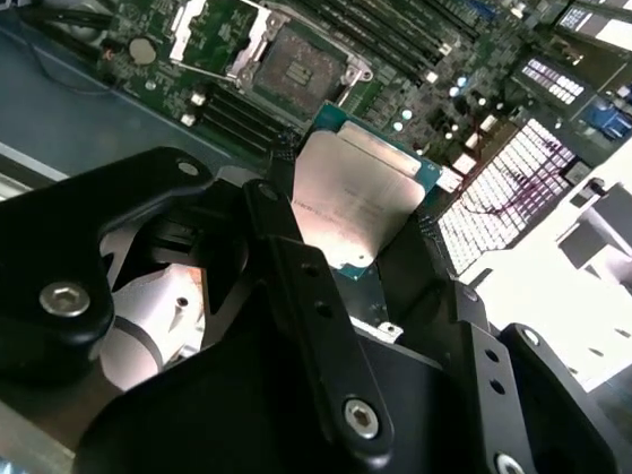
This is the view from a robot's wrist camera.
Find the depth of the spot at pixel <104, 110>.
The depth is 343 mm.

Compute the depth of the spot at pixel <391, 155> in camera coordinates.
That's 137 mm.

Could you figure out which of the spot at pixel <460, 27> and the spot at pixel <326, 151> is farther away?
I'd go with the spot at pixel <460, 27>.

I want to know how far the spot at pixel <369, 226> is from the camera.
Its depth is about 149 mm.

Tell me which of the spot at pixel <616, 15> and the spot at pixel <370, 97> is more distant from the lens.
The spot at pixel <370, 97> is deeper.

